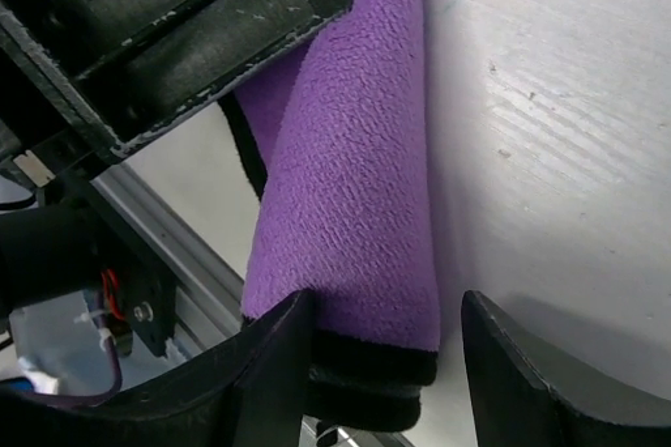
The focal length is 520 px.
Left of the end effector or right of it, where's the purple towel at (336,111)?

Left

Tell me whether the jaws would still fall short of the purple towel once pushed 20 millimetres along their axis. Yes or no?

Yes

